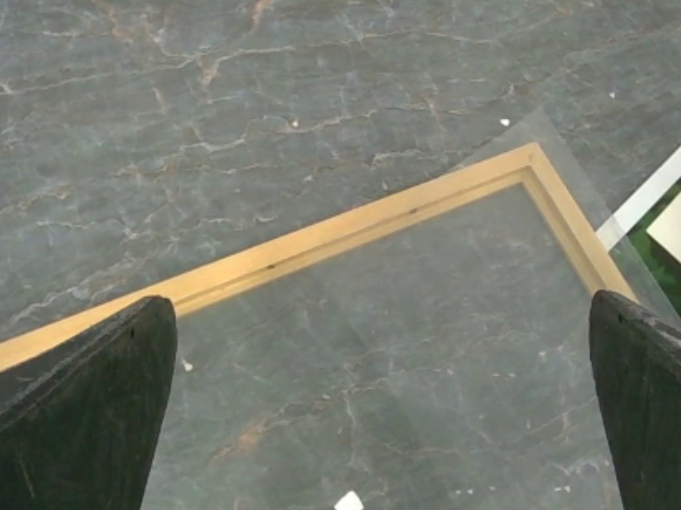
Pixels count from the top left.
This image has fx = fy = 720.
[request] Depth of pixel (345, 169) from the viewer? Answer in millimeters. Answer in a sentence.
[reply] From the viewpoint of this photo, pixel (345, 169) is 503 millimeters away.
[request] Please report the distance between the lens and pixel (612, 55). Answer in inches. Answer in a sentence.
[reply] The distance between the lens and pixel (612, 55) is 22.4 inches.
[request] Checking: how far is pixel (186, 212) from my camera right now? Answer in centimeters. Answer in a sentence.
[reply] The range from the camera to pixel (186, 212) is 47.9 centimeters.
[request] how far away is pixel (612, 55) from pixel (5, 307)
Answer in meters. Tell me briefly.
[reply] Straight-line distance, pixel (5, 307) to pixel (612, 55): 0.483 meters.
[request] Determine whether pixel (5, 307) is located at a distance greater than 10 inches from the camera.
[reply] Yep.
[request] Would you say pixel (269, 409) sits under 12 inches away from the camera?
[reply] Nope.
